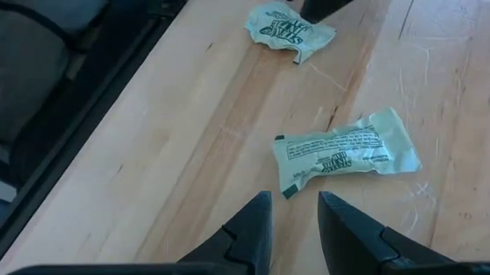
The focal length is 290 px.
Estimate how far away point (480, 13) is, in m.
0.149
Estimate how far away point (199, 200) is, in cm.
13.5
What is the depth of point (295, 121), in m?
0.143
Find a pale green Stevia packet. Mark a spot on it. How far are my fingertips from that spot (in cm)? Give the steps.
Where the fingertips would meet: pixel (301, 206), depth ≈ 10.9 cm
Pale green Stevia packet: pixel (366, 146), depth ≈ 12.2 cm
Forward = object depth - fingertip depth = 12.2 - 10.9 = 1.3 cm
Right of the fingertips ≈ 2.9 cm
Down from the fingertips ≈ -2.3 cm
Total distance = √(forward² + right² + down²) = √(1.3² + 2.9² + (-2.3)²) = 3.9 cm
